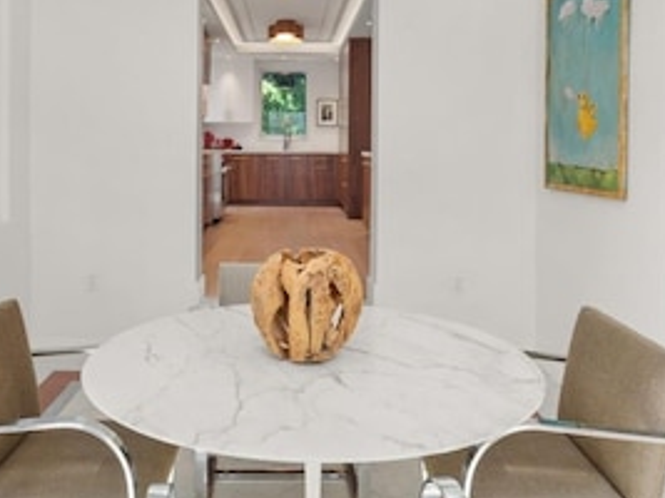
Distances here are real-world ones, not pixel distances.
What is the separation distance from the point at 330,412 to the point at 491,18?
11.2ft

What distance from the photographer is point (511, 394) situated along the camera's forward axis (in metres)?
1.62

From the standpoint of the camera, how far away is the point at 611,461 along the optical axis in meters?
1.83

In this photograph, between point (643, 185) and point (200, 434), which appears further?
point (643, 185)

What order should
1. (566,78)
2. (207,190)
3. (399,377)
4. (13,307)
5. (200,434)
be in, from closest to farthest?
(200,434), (399,377), (13,307), (566,78), (207,190)

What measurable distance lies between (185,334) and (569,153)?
250cm

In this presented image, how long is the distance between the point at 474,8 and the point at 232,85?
7.79 m

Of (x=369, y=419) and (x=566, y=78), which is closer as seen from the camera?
(x=369, y=419)

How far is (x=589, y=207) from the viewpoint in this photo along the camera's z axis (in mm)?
3611

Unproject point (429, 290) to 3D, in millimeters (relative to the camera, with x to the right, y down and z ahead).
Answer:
(575, 225, 4441)

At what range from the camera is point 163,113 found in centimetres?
416

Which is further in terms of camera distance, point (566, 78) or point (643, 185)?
point (566, 78)

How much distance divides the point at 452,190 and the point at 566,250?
781 millimetres

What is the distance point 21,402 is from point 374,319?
1040mm

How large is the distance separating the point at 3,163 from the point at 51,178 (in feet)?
1.19

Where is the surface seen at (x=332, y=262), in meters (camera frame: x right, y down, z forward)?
(-0.01, 0.02, 1.74)

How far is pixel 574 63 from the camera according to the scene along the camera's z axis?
3.65 m

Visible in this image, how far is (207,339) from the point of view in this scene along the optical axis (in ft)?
6.38

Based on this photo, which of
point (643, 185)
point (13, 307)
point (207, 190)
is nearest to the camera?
point (13, 307)

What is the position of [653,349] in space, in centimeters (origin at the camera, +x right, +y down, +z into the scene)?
(74, 22, 177)

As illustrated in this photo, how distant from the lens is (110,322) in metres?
4.30

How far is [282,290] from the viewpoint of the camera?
169 cm

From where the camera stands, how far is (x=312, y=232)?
8.86 meters
